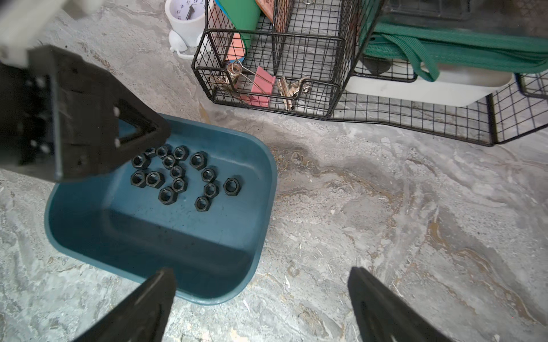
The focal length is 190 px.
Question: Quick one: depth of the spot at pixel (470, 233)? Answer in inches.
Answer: 9.2

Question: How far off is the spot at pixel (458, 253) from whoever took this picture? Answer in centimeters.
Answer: 23.0

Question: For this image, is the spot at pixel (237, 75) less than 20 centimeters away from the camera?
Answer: Nope.

